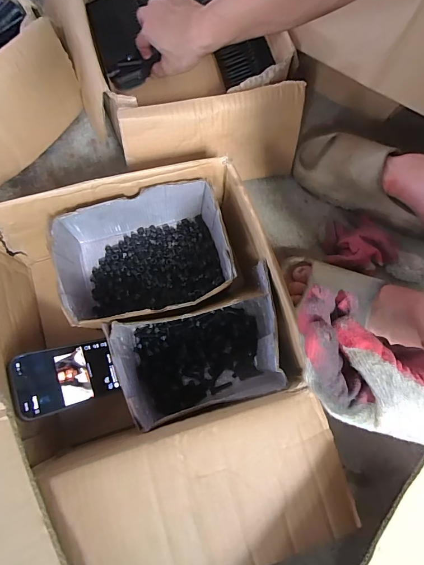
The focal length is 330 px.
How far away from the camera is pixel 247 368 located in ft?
1.512

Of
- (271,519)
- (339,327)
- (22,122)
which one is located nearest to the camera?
(339,327)

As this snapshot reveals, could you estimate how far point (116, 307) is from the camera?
456mm

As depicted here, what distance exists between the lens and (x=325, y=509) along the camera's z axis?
32.5 centimetres

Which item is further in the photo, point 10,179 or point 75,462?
point 10,179

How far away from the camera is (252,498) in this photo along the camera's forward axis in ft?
1.053

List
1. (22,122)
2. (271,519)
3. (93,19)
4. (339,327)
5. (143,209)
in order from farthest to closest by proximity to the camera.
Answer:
(93,19) → (22,122) → (143,209) → (271,519) → (339,327)

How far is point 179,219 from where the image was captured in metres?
0.513

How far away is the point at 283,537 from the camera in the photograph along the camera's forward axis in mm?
317

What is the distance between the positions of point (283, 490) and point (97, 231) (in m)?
0.405

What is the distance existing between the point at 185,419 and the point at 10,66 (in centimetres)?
52.4

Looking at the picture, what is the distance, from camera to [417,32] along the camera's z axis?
458 millimetres

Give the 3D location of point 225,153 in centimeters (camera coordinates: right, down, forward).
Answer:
(2.0, -19.4, 49.6)

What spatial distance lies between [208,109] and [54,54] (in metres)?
0.264

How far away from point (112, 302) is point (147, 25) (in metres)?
0.389

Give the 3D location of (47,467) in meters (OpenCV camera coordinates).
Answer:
(-0.164, 0.184, 0.326)

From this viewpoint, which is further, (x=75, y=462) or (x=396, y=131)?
(x=396, y=131)

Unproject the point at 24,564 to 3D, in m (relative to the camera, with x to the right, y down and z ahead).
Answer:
(-0.152, 0.229, 0.266)

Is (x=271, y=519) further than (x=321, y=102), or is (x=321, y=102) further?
(x=321, y=102)

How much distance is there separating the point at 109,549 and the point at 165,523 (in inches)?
2.01

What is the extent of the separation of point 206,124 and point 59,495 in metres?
0.458

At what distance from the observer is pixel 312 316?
23.9 cm

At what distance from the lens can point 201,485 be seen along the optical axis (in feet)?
1.043
